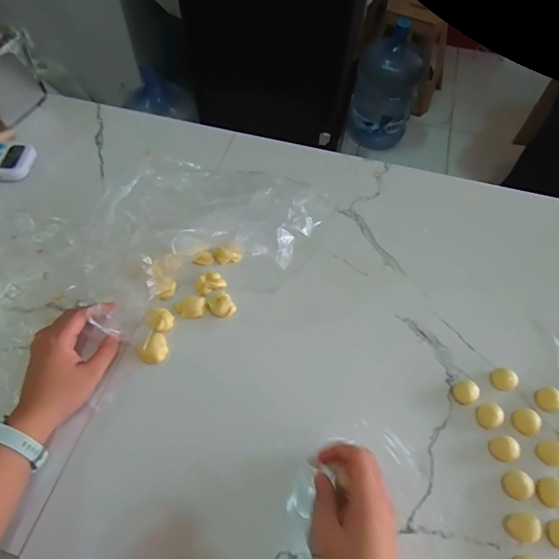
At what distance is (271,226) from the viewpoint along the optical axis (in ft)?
1.485

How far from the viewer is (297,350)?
0.500 meters

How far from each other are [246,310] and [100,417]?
19.8 cm

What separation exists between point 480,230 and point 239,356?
1.173 ft

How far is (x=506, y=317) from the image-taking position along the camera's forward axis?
0.489 meters

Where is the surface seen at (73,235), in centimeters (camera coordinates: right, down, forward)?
(-27.5, -5.9, 53.8)

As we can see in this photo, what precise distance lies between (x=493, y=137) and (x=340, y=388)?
5.781 ft

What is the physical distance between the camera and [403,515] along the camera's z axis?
1.262 feet

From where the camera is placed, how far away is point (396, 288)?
510 millimetres

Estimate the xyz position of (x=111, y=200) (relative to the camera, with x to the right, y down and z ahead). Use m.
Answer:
(-0.226, -0.106, 0.541)

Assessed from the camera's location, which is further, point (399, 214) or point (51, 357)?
point (399, 214)

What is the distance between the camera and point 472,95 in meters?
1.837

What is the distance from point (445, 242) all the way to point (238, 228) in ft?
0.927

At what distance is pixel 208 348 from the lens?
481mm

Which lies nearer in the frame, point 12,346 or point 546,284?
point 12,346

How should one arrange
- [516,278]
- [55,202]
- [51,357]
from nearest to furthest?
[51,357]
[516,278]
[55,202]

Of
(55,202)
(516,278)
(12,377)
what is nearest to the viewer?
(12,377)

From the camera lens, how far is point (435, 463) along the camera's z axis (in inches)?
15.97

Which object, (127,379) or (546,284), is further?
(546,284)

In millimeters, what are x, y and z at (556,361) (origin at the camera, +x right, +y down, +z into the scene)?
(314, 93, 455)

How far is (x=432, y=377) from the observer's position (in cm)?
45.6

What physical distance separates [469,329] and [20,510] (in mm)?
504

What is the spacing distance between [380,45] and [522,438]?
1459 millimetres
